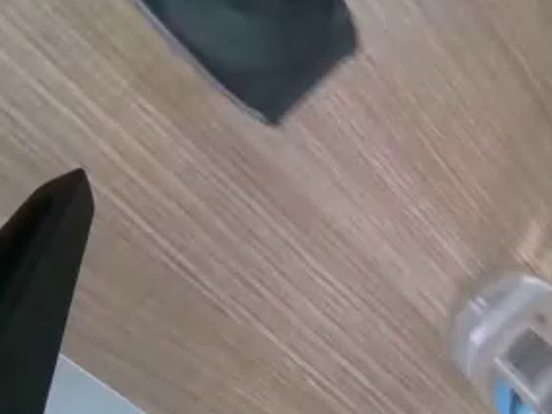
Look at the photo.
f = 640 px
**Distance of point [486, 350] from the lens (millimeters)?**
~303 millimeters

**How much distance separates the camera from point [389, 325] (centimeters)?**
~29.6 centimeters

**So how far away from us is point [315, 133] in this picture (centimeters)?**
~26.2 centimeters

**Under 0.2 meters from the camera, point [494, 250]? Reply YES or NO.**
NO

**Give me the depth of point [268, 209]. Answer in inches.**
~10.5 inches

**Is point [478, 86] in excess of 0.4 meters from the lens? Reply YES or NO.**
NO

